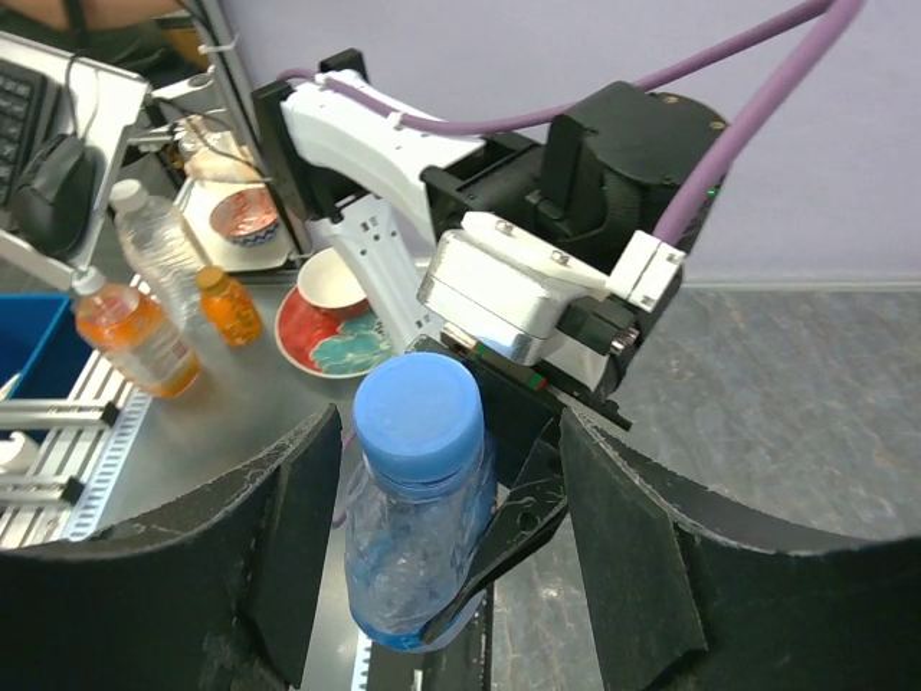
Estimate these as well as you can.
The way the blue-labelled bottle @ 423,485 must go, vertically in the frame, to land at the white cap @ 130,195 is up.
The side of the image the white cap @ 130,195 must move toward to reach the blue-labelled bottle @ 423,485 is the right.
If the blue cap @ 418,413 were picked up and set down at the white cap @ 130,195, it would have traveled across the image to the left.
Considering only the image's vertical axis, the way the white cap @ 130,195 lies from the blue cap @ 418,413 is up.
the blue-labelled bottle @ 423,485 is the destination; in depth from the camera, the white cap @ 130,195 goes closer
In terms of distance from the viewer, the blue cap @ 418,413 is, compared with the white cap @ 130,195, closer.
